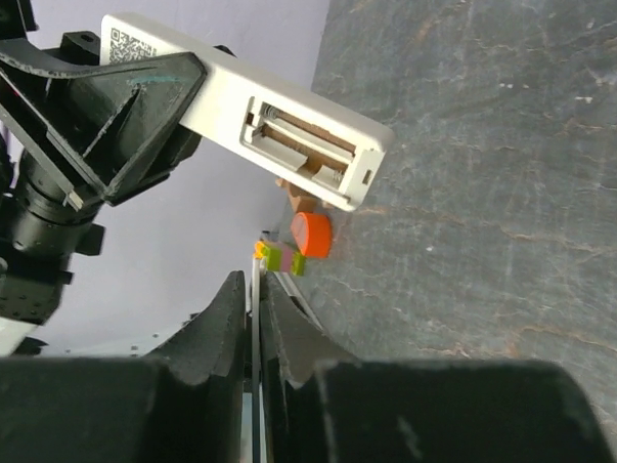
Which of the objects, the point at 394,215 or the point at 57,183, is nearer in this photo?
the point at 57,183

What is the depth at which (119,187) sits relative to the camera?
0.213 metres

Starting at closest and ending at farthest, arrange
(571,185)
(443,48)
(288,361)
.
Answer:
(288,361) → (571,185) → (443,48)

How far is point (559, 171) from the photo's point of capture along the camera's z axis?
0.273 m

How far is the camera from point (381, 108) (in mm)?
470

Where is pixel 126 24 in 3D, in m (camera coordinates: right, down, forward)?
(-0.085, -0.096, 0.196)

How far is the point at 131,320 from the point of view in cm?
79.1

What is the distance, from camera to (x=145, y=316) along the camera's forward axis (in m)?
0.799

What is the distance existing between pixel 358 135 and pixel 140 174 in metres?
0.112

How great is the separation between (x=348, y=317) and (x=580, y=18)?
1.061 ft

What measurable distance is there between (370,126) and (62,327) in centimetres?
77.0

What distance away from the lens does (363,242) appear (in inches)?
18.59

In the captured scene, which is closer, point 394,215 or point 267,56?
point 394,215

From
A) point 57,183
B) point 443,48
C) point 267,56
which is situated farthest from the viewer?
point 267,56

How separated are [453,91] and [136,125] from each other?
26.0cm

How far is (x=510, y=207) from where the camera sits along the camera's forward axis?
0.303 m

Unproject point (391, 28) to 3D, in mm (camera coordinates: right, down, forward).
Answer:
(84, -210, 466)

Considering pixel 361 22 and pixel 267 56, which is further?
pixel 267 56

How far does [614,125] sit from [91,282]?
745 mm

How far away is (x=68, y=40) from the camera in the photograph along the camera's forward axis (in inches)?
9.65

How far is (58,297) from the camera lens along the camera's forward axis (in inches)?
12.92

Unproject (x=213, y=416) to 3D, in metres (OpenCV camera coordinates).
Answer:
(-0.014, 0.027, 0.063)

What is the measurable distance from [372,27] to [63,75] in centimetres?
38.9
